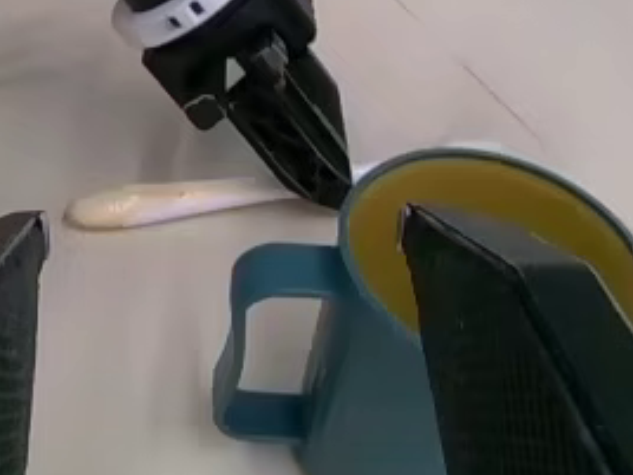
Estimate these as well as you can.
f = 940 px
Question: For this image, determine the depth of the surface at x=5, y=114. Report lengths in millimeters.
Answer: 373 millimeters.

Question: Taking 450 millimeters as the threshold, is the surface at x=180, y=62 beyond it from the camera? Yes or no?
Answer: No.

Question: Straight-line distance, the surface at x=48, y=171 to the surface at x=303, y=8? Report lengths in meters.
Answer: 0.120 meters.

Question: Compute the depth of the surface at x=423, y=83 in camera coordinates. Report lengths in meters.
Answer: 0.457 meters.

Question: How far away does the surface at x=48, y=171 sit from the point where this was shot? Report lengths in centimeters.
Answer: 35.8 centimeters.

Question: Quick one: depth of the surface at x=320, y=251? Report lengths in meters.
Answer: 0.239 meters.

